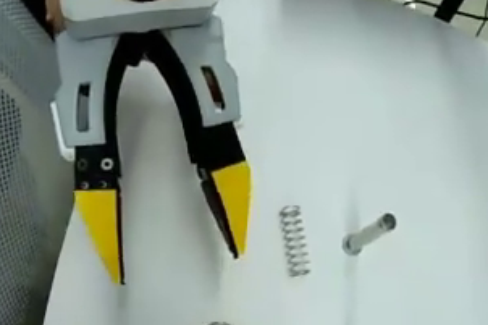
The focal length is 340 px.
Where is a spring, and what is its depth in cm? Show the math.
Location: (290, 217)
Edges: (288, 205), (300, 276)
Span in pixels = √((300 - 288)² + (276 - 205)²) = 72 px
Physical span ≈ 5.3 cm
Distance from the camera = focal length × physical span / span in pixels = 340 × 5.3 / 72 = 25.0 cm
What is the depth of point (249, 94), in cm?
29.9
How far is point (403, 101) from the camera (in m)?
0.308
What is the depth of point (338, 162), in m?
0.274
